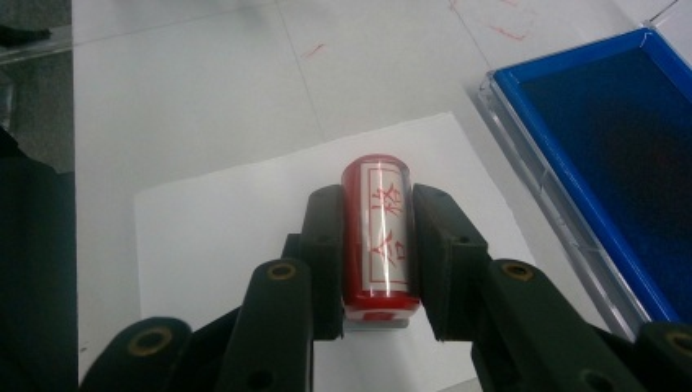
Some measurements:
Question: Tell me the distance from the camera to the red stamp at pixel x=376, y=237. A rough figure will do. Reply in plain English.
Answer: It's roughly 0.08 m from the lens.

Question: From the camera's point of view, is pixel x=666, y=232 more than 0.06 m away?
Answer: Yes

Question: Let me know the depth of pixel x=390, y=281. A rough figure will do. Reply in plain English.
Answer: Approximately 0.08 m.

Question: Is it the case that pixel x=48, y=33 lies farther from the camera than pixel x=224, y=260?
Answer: Yes

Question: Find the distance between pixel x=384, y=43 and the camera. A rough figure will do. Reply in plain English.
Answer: Maybe 0.18 m.

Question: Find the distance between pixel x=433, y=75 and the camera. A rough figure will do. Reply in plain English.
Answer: Pixel x=433, y=75 sits about 0.18 m away.

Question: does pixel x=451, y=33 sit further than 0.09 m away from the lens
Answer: Yes

